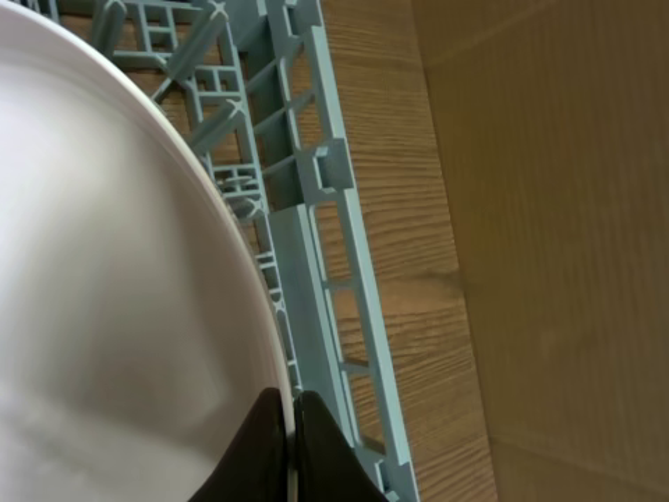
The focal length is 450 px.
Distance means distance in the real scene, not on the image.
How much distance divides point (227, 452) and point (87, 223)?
88mm

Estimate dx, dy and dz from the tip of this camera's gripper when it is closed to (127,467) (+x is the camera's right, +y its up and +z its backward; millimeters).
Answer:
(-50, -28, -30)

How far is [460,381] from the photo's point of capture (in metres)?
0.424

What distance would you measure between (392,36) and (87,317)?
0.386m

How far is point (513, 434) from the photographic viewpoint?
424 millimetres

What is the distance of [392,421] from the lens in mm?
248

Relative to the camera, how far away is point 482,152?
41.3cm

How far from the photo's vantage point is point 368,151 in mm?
389

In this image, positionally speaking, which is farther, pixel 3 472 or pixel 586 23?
pixel 586 23

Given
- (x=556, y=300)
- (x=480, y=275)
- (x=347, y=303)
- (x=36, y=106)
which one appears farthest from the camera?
(x=480, y=275)

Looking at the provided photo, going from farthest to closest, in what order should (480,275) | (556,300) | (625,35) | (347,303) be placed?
(480,275) → (556,300) → (625,35) → (347,303)

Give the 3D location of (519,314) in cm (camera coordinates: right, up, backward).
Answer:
(15.9, -5.5, -41.0)

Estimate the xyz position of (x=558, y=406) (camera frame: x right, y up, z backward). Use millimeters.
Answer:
(186, -131, -399)

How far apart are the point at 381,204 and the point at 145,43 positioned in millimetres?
217

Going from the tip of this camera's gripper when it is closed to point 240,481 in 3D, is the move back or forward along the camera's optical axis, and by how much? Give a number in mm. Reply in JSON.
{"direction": "back", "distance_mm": 36}

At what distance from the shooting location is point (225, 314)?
118 mm

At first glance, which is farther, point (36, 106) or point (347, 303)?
point (347, 303)

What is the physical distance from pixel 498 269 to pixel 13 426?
1.244 feet

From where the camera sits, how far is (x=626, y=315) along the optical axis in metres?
0.361

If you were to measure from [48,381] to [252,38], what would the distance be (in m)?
0.239

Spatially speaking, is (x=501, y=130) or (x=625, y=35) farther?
(x=501, y=130)

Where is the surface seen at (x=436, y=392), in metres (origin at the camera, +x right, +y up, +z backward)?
(0.088, -0.123, -0.405)

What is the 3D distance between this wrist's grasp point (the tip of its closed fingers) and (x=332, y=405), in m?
0.190

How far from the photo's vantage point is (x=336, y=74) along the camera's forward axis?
14.87 inches

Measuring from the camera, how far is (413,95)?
42.7cm

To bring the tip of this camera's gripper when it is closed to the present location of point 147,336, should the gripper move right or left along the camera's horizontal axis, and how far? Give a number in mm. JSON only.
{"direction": "left", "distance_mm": 43}

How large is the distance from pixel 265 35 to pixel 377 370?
0.213 meters
